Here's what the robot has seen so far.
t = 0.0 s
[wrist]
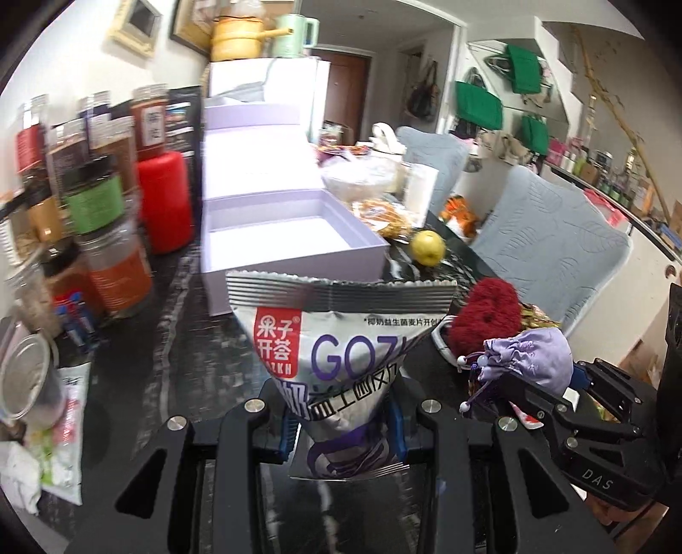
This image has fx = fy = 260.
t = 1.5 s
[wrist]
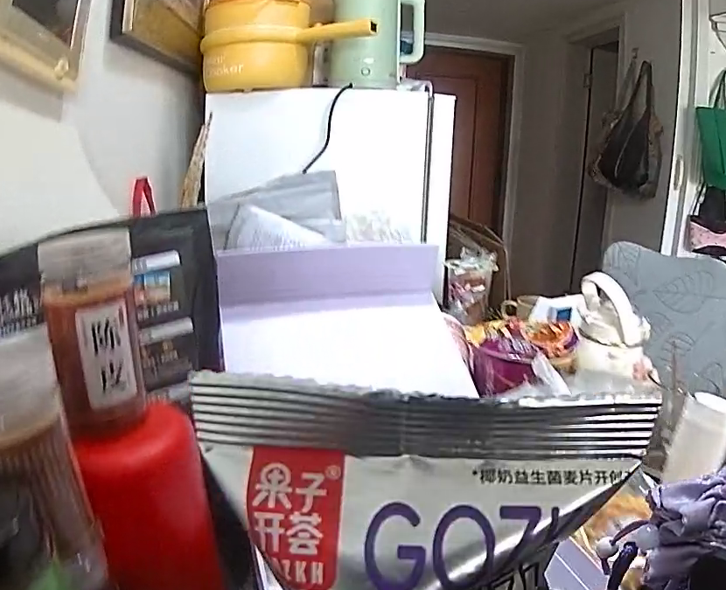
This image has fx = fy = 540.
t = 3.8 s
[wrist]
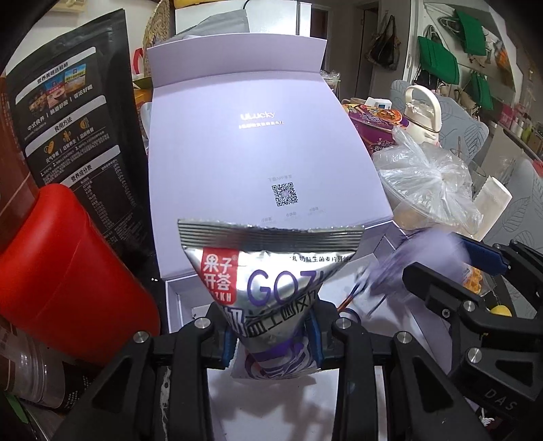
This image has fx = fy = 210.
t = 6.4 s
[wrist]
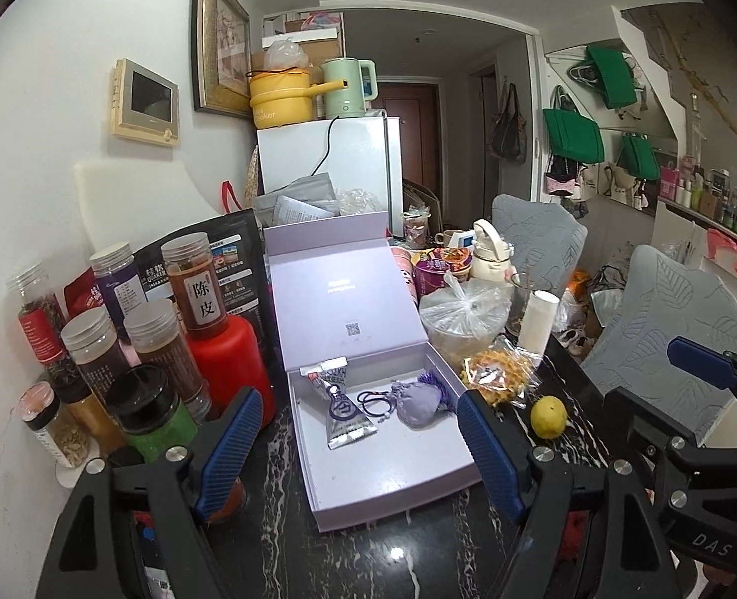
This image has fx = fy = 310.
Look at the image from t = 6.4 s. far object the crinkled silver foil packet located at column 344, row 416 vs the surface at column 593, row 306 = The surface at column 593, row 306
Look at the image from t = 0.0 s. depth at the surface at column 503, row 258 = 0.61 meters
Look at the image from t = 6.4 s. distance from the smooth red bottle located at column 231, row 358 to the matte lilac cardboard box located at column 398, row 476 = 0.24 meters
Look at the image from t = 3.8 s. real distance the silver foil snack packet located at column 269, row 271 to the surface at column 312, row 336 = 0.03 meters
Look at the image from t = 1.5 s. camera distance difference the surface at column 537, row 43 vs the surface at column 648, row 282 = 2.46 meters
